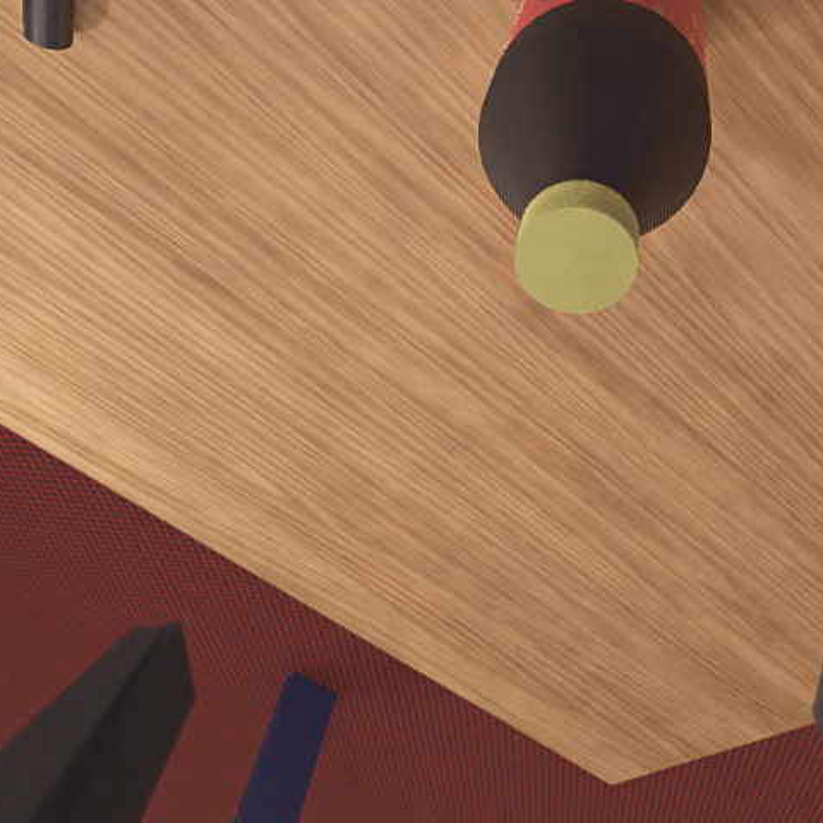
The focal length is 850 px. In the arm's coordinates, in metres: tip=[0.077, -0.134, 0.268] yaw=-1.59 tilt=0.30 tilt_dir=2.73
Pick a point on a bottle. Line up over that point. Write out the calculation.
Bottle: pixel (595, 138)
Spot straight below the gripper: (594, 90)
Gap right in the picture ≈ 0.001 m
Gap up in the picture ≈ -0.007 m
Picture right, in the arm's axes = (cos(yaw), sin(yaw)) = (cos(-1.59), sin(-1.59)) = (-0.019, -1.000)
Picture up, in the arm's axes = (-sin(yaw), cos(yaw)) = (1.000, -0.019)
Move = gap right × picture right + gap up × picture up = 0.001 × (-0.019, -1.000) + (-0.007) × (1.000, -0.019) = (-0.007, -0.001) m
Goal = tip + move = (0.077, -0.134) + (-0.007, -0.001) = (0.070, -0.135) m
Length of the move = √((-0.007)² + (-0.001)²) = 0.007 m
Lined up before the move (within 0.02 m)? 0.007 < 0.02, so yes
